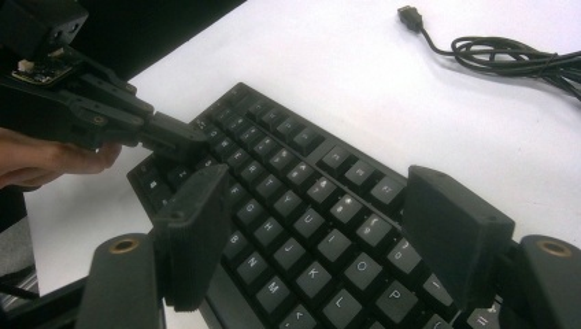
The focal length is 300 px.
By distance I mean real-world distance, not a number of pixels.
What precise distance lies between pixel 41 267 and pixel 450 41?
378mm

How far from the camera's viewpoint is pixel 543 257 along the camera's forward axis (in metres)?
0.059

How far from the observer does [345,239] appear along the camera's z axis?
0.150 meters

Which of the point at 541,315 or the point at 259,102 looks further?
the point at 259,102

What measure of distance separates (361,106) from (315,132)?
0.191ft

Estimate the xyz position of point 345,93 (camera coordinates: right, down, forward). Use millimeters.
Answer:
(47, -59, 251)

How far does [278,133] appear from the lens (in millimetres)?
212

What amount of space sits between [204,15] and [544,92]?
44.9cm

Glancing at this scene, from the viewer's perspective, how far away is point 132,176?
24.0 centimetres

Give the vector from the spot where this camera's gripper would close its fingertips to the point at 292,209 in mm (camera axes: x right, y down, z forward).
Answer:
(-7, 19, 58)

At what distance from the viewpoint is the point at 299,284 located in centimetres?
14.4

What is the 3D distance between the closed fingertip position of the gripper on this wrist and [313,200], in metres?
0.060

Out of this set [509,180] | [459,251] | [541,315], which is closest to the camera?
[541,315]

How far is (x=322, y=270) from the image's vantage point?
0.473 ft

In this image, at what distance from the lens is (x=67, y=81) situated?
0.629 feet

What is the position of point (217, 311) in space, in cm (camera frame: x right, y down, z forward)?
(-3.7, 7.5, 15.2)

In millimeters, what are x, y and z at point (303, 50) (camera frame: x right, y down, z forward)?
(14, -120, 312)

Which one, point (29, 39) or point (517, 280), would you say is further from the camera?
point (29, 39)

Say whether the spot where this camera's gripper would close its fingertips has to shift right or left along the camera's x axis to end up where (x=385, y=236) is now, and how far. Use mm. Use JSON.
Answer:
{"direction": "right", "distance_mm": 38}

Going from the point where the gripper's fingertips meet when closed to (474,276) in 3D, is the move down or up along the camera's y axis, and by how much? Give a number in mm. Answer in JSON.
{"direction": "down", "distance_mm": 20}

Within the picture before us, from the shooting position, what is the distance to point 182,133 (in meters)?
0.215

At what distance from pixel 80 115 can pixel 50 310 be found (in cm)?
15.1

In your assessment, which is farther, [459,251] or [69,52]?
[69,52]

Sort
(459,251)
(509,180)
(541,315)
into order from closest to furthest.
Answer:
(541,315), (459,251), (509,180)

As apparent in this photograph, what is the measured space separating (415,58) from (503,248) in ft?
0.733

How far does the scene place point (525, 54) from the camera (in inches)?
7.93

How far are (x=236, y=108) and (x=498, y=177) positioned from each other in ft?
0.627
